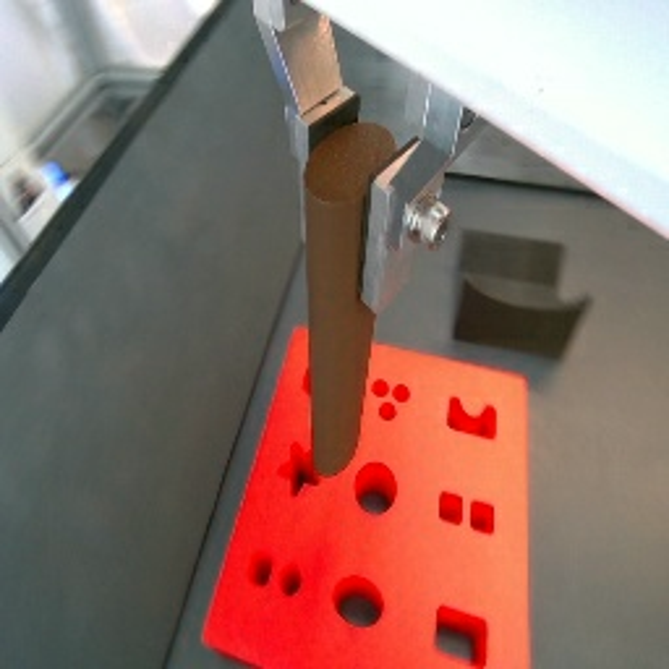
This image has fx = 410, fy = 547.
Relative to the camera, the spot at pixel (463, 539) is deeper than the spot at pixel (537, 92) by 24.6 centimeters.
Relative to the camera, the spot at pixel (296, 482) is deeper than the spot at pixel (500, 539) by 6.7 centimeters.
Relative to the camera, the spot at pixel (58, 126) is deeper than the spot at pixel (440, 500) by 50.8 centimeters.
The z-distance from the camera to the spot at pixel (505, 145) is 58.0 centimeters.
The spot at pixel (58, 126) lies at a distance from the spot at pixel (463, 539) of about 96.0 centimeters.
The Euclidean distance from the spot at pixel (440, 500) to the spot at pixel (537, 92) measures 30.6 centimeters.
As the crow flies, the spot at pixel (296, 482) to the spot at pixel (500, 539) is 17.5 centimeters.
